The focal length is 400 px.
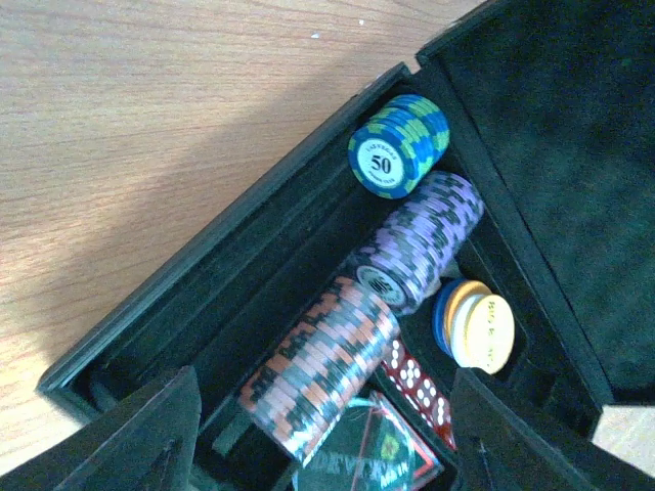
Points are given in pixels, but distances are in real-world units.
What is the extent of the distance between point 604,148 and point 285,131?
0.163m

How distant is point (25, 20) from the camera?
0.144 meters

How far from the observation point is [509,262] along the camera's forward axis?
236mm

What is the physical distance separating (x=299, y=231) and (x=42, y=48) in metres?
0.123

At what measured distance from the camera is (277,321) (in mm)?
186

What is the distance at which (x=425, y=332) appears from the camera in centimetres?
23.8

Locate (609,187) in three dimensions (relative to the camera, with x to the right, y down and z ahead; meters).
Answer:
(0.154, -0.032, 0.213)

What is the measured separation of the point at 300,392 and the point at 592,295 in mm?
216

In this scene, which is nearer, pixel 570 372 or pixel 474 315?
pixel 474 315

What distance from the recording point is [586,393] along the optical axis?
282mm

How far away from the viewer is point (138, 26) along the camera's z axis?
164mm

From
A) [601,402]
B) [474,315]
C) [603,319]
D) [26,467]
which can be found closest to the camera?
[26,467]

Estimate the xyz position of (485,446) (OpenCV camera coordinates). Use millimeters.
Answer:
(32, 39, 77)

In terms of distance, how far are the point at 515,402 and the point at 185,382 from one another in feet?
0.218

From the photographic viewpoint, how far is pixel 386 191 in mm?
206

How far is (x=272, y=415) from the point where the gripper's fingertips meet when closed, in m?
0.061

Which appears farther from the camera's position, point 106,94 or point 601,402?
point 601,402

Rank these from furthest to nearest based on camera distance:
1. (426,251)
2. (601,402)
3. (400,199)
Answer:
(601,402), (400,199), (426,251)

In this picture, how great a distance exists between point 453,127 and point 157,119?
14.3 cm

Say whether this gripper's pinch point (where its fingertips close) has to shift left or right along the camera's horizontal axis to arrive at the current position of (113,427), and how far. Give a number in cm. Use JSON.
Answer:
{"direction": "left", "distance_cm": 3.5}

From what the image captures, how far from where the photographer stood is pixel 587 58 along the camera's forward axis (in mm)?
180

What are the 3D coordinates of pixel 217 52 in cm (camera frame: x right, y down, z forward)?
(-4.9, -8.9, 18.2)

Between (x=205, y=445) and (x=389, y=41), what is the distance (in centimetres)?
23.5

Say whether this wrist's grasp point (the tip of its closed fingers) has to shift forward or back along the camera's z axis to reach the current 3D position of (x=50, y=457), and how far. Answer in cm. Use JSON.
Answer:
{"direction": "back", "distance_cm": 4.0}

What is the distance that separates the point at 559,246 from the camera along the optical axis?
0.806 feet

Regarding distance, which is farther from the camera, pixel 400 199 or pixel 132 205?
pixel 400 199

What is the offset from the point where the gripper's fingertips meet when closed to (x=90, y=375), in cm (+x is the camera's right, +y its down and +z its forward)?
(-7.4, 0.6, 2.9)
